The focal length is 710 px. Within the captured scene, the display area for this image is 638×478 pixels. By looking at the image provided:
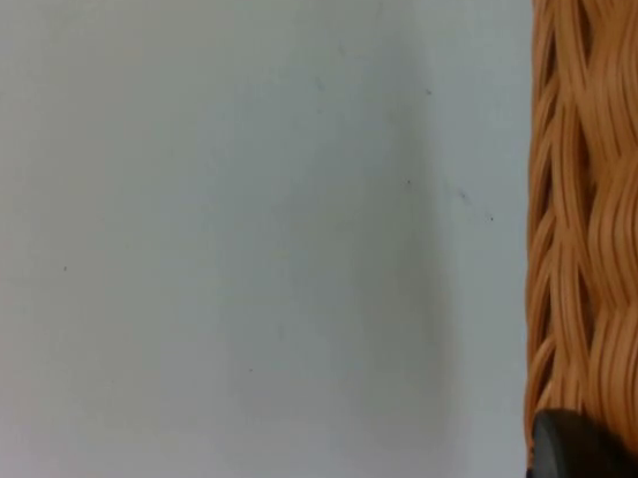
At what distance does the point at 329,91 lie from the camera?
0.369 meters

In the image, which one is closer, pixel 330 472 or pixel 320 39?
pixel 330 472

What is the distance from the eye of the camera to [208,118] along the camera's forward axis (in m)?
0.338

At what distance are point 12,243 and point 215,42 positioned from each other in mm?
137

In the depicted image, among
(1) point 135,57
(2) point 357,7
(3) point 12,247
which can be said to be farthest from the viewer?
(2) point 357,7

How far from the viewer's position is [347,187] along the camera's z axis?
0.359m

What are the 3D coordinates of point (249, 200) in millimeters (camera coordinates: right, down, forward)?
(-33, -18, 336)

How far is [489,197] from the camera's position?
39.5cm

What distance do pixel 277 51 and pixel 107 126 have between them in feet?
0.317

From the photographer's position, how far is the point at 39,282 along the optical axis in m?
0.289

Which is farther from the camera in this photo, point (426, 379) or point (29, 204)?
point (426, 379)

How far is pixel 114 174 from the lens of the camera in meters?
0.313

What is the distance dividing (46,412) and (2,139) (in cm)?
11.3

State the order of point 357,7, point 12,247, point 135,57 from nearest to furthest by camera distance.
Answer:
point 12,247 < point 135,57 < point 357,7

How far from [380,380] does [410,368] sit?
18 mm

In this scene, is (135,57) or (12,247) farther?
(135,57)

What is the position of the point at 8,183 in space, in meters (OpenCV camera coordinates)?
(-0.126, -0.022, 0.294)

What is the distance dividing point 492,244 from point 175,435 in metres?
0.197

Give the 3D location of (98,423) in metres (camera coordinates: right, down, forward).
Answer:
(-0.088, 0.074, 0.283)

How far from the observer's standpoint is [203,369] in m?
0.306

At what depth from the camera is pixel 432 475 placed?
33.7cm

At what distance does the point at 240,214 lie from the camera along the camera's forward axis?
13.07 inches
